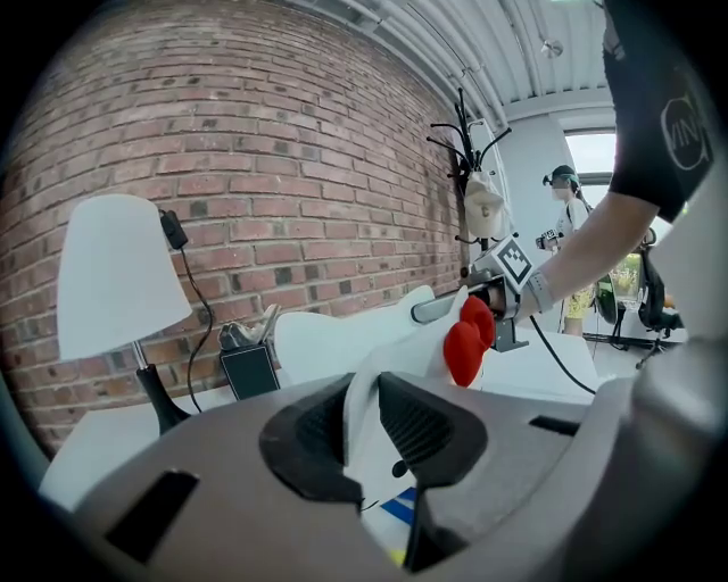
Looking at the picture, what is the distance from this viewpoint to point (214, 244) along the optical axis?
0.986 ft

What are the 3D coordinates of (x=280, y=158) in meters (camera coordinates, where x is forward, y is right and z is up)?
(0.364, -0.228, 0.353)

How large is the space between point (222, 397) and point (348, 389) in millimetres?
386

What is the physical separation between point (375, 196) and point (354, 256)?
25.1cm

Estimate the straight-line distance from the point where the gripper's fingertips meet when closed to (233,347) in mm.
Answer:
293

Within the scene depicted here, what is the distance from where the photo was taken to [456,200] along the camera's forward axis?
3.480ft

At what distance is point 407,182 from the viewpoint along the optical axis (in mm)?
697

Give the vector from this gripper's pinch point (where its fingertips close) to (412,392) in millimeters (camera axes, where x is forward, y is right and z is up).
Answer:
(-30, 16, 0)

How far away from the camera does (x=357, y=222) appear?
1.778 ft

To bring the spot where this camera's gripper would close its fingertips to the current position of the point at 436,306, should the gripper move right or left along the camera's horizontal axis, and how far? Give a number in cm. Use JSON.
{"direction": "right", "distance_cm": 8.5}

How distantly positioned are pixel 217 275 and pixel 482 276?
50.2cm

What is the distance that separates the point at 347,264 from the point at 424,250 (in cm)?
45.7

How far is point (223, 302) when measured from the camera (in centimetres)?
32.3

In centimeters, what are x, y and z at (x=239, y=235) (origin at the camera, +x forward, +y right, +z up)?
(33.4, -29.0, 12.6)

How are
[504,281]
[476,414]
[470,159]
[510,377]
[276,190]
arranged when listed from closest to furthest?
[476,414]
[504,281]
[510,377]
[276,190]
[470,159]

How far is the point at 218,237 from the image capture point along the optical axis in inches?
11.99

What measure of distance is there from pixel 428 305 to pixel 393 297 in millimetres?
457

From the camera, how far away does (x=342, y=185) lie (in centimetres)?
49.4

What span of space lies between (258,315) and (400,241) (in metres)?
0.573

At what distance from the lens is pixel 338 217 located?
0.495m

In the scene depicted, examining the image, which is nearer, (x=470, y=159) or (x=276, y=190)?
(x=276, y=190)

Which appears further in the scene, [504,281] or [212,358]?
[212,358]

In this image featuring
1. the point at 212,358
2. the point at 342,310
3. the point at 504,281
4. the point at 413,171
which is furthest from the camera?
the point at 413,171

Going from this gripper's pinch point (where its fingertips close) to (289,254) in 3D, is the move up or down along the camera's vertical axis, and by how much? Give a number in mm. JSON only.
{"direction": "up", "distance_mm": 147}

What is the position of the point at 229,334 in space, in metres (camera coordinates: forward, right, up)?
(0.260, -0.249, -0.081)

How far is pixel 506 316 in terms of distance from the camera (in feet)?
0.644

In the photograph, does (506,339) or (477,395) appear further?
(506,339)
